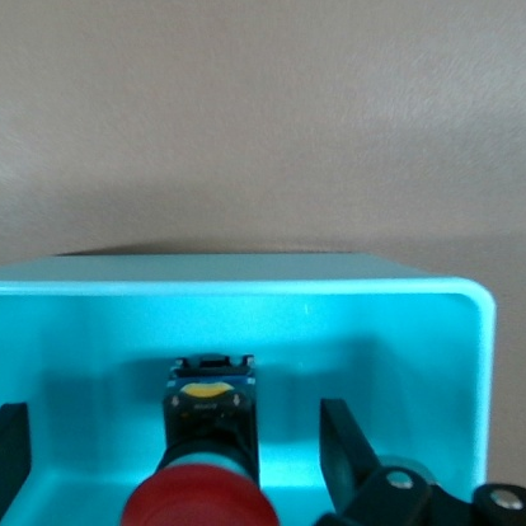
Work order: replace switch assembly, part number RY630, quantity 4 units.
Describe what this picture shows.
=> A dark device with a red round part sits in a bright turquoise bin on a plain greyish-beige surface, with black gripper parts at the lower edges.
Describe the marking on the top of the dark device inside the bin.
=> A yellow patch
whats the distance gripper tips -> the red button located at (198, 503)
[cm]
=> roughly 5.3cm
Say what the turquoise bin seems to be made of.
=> Plastic
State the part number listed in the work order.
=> RY630
